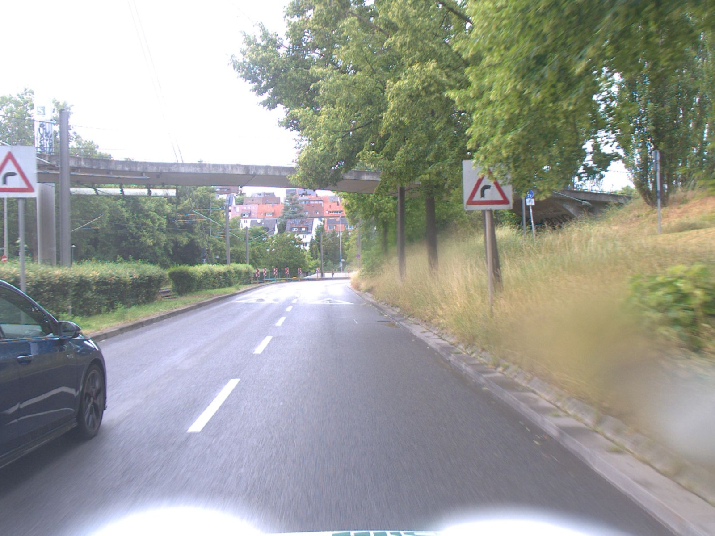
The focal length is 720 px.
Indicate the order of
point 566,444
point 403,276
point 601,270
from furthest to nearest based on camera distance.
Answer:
point 403,276, point 601,270, point 566,444

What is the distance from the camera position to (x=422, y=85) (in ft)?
40.9

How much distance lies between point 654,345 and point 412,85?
24.4 ft

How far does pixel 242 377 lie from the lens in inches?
378

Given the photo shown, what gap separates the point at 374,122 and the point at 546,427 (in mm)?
11673

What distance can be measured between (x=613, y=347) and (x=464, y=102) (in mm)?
6147

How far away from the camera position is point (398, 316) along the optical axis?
20.3 metres

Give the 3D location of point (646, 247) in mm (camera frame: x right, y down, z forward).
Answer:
(6170, -414, 15464)

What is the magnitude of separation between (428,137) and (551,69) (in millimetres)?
9498

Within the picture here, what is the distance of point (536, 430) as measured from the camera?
660cm

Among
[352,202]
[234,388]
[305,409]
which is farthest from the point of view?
[352,202]

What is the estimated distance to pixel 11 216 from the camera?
6535cm

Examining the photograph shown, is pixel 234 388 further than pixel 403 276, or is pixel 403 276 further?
pixel 403 276

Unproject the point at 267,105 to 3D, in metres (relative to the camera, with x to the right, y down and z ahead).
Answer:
(-2.74, -4.68, 21.76)

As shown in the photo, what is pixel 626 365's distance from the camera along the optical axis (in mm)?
6391

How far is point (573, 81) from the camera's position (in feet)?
30.5

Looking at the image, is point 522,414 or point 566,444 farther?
point 522,414

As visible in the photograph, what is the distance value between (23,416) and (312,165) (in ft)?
46.5

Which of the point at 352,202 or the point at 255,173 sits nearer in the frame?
the point at 255,173

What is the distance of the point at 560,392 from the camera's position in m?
7.40

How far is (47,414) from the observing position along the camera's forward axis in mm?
5230

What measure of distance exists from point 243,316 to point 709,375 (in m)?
16.8

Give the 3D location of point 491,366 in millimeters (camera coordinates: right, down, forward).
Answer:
(1811, 1274, 9776)
